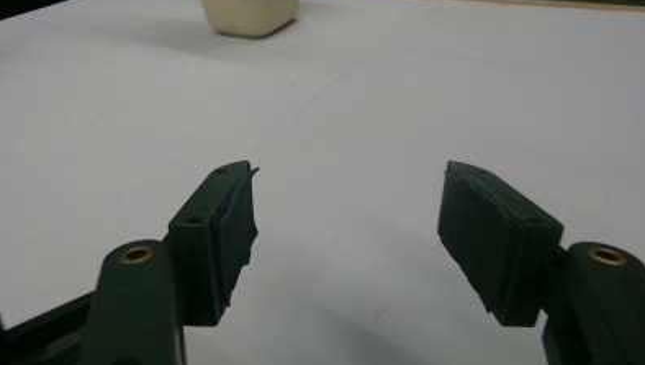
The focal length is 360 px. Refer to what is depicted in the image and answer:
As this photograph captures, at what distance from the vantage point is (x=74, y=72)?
321 millimetres

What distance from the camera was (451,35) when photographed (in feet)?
1.060

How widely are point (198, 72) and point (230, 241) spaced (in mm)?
260

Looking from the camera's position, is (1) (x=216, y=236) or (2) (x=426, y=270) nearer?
(1) (x=216, y=236)

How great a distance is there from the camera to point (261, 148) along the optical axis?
0.711 ft

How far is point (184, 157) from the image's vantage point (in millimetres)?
215

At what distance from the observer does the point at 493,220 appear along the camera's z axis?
7.8 cm

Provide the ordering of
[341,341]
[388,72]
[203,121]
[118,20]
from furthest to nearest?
[118,20] → [388,72] → [203,121] → [341,341]

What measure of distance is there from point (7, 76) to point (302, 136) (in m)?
0.307

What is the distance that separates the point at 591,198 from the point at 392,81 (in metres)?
0.150

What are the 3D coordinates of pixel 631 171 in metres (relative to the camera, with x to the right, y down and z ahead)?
(0.155, -0.006, 0.179)

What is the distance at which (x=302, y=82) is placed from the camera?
0.275 metres

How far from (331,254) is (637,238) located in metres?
0.130

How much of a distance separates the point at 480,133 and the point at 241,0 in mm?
243

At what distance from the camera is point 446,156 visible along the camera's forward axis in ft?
0.652

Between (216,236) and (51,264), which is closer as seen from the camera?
(216,236)

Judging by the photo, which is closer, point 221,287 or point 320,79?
point 221,287

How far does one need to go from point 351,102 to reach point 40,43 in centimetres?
37.3

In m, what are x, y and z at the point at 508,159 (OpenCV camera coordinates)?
(0.100, -0.012, 0.193)

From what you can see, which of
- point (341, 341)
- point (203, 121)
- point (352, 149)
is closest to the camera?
point (341, 341)

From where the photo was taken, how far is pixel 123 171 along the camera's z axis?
20.9 centimetres

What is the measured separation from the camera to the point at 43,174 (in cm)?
21.2

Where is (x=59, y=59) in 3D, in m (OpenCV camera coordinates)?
(-0.260, -0.122, 0.346)
